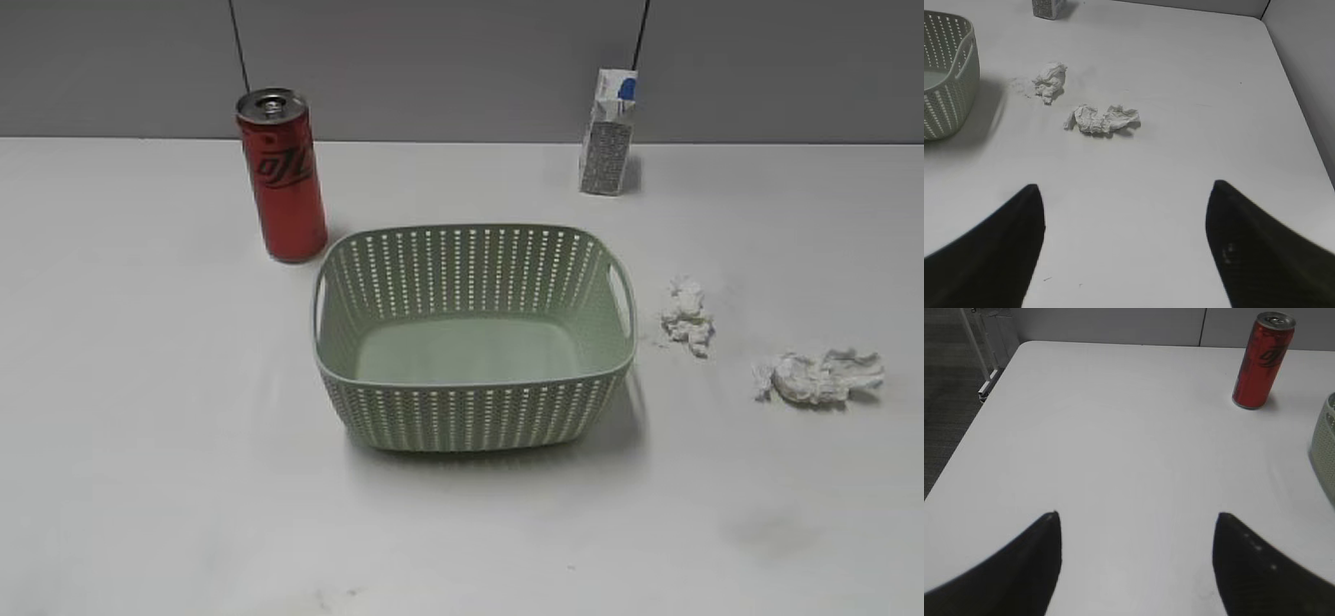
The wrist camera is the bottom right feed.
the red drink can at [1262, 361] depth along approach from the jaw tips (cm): 38.9
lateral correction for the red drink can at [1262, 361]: right
